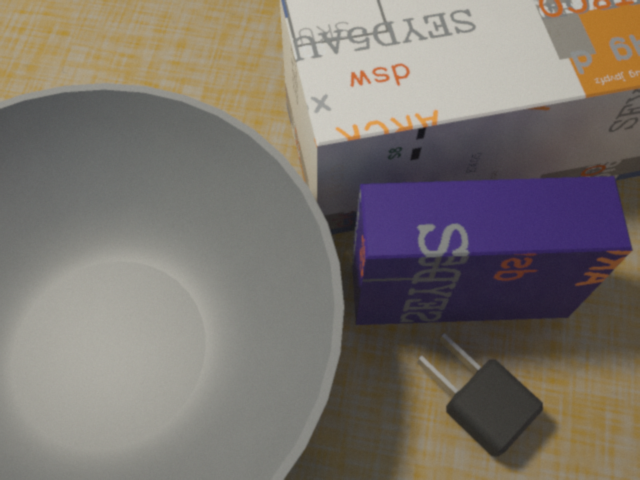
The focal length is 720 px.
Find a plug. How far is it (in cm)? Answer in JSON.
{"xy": [487, 402], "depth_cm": 25.8}
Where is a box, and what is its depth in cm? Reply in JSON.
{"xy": [484, 248], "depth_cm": 22.8}
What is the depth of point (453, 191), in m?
0.24
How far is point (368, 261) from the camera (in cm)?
22.9
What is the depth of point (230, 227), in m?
0.28
